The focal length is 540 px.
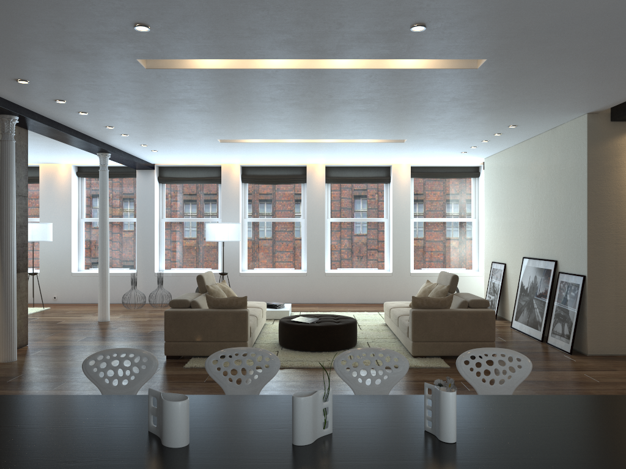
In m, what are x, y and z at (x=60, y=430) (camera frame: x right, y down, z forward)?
(-0.98, 0.76, 2.11)

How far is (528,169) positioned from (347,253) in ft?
15.1

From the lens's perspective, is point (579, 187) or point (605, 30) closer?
point (605, 30)

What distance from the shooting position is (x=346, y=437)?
2.04 metres

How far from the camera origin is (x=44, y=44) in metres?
4.28

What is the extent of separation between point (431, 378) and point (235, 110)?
150 inches

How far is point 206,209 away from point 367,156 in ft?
12.8

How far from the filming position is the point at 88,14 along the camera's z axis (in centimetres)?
370

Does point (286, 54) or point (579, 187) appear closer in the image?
point (286, 54)

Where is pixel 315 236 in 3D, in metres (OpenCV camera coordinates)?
(0.05, 0.05, 11.69)

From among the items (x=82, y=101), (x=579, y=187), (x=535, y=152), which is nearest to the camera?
(x=82, y=101)

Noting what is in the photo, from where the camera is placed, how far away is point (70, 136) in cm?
772

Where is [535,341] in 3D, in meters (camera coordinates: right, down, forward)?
(3.10, 1.50, 7.56)

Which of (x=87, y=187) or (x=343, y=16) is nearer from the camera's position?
(x=343, y=16)

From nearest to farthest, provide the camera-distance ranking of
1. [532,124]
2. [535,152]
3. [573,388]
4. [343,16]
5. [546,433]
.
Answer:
[546,433] < [343,16] < [573,388] < [532,124] < [535,152]

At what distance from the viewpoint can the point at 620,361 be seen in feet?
21.0

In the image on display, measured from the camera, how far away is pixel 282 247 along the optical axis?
39.5 feet

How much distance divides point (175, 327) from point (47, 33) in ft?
11.7

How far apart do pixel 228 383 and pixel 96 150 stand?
23.2ft

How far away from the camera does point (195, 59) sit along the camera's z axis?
4.90m

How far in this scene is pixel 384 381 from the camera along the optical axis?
307 centimetres

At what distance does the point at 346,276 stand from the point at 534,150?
15.9 ft

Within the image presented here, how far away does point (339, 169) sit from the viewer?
12.0 metres
